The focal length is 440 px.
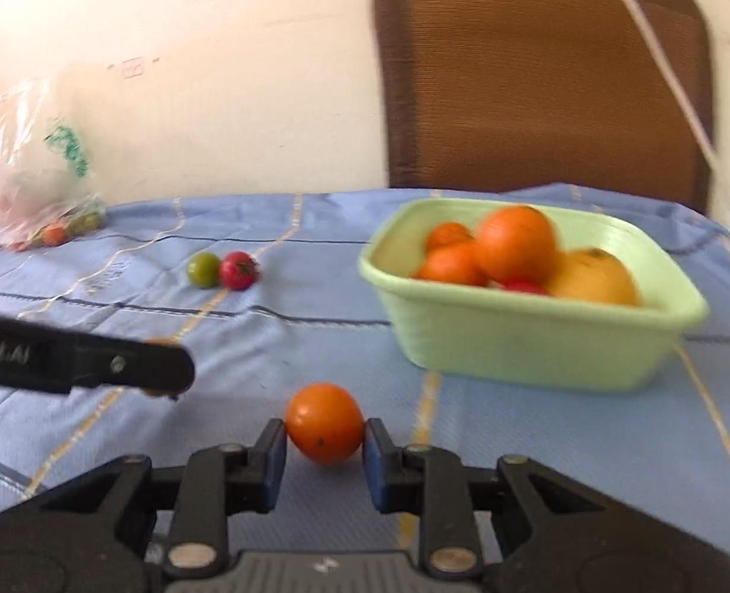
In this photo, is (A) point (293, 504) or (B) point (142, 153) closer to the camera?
(A) point (293, 504)

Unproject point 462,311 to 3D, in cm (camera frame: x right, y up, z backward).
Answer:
(4.1, -0.6, -18.2)

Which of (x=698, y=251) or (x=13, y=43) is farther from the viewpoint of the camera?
(x=13, y=43)

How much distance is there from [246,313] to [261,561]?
0.747 feet

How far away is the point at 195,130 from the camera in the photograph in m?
0.490

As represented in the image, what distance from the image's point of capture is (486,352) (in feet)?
0.636

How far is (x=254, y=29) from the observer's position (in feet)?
1.386

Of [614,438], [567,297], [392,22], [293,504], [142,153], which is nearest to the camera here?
[293,504]

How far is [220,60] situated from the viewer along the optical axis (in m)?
0.445

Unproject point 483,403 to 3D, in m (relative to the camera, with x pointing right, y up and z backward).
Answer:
(0.054, -0.048, -0.192)

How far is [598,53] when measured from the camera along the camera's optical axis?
35.1 cm

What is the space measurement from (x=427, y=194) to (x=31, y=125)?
21.29 inches

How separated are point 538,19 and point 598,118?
116mm

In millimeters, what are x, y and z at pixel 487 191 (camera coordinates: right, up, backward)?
(130, 111, -444)

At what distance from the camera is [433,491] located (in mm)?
77

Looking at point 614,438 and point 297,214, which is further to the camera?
point 297,214

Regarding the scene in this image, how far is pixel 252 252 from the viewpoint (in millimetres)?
396

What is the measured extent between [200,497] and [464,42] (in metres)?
0.439

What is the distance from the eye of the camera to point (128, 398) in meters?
0.197

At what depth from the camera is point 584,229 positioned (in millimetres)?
296

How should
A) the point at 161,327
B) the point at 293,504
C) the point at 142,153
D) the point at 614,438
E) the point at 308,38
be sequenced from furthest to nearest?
1. the point at 142,153
2. the point at 308,38
3. the point at 161,327
4. the point at 614,438
5. the point at 293,504

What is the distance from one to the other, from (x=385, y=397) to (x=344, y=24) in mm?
395

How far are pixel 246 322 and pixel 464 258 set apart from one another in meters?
0.135
